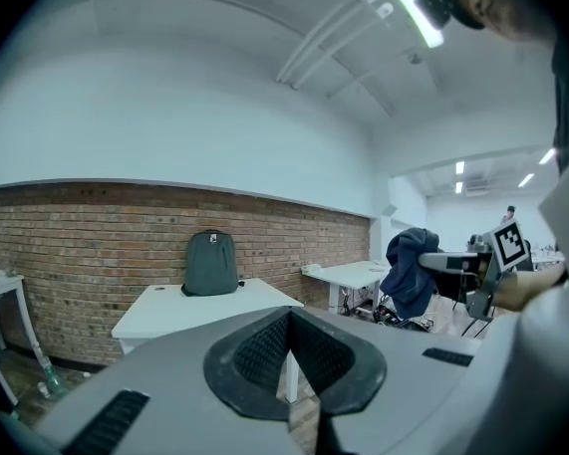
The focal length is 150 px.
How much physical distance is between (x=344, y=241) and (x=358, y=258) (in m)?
0.426

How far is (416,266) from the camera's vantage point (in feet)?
0.693

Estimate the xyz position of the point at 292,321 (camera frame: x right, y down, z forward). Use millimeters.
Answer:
(6, 67, 95)

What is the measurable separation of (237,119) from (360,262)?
2.138 m

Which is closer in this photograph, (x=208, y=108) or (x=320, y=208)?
(x=208, y=108)

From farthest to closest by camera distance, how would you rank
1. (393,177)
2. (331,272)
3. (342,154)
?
(393,177)
(342,154)
(331,272)

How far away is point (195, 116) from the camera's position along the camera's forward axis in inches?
33.66

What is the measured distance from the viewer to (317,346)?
73 millimetres

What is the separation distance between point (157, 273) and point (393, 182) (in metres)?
3.132

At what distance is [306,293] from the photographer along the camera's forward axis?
144.3 centimetres

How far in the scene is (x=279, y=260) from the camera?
4.289ft

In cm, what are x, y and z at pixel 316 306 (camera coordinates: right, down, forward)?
(35.2, 86.9, 150.9)

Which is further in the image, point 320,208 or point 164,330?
point 320,208

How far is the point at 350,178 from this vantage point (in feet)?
5.747

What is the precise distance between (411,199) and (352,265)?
9.217 feet

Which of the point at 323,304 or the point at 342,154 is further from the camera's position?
the point at 342,154

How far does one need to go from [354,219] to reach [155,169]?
2.162 metres

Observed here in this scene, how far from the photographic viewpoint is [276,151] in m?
1.202

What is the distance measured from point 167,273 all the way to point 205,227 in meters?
0.415

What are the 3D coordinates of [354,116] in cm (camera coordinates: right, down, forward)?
(113.2, -183.3, 203.1)

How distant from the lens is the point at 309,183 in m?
1.370

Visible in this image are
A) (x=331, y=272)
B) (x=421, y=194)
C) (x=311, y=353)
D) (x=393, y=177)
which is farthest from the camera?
(x=421, y=194)

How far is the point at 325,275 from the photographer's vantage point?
4.122 feet
